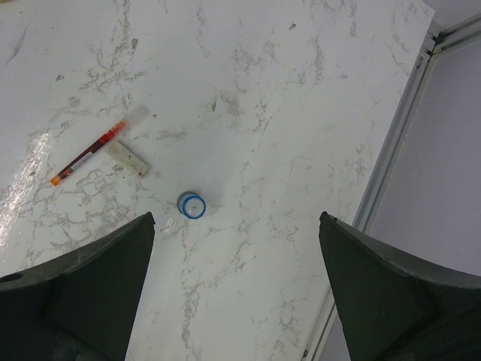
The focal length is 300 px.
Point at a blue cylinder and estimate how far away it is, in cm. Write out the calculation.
Location: (192, 205)
Opposite edges: (182, 214), (200, 196)
Span in the image = sqrt((200 - 182)^2 + (214 - 196)^2) = 25 px
Real span ≈ 2.8 cm
Depth = focal length * real span / span in the image = 300 * 2.8 / 25 = 33.6 cm
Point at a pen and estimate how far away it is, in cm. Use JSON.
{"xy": [89, 153], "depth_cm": 35.9}
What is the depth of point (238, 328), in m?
0.424
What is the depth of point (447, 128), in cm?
47.3
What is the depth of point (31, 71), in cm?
34.7
